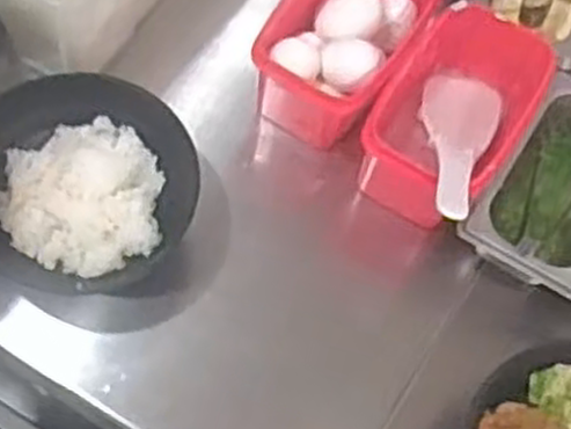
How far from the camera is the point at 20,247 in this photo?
0.69 m

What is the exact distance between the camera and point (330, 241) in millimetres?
790

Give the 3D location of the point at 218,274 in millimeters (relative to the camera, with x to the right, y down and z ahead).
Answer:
(-57, 50, 745)

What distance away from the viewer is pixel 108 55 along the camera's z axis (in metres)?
0.79

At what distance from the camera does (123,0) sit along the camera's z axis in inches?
29.44

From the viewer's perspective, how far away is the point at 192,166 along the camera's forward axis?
720mm

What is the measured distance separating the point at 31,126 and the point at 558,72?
425 mm

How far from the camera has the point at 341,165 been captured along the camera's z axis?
81.4 centimetres

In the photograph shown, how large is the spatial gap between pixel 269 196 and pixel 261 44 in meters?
0.12

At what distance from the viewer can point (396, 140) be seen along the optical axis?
0.78 m

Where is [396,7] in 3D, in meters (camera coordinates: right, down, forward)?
(0.086, -0.165, 0.788)

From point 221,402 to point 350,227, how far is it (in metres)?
0.19

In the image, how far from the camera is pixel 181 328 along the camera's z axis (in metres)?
0.72

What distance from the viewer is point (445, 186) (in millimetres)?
674

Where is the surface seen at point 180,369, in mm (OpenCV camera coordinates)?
(-85, 122, 706)
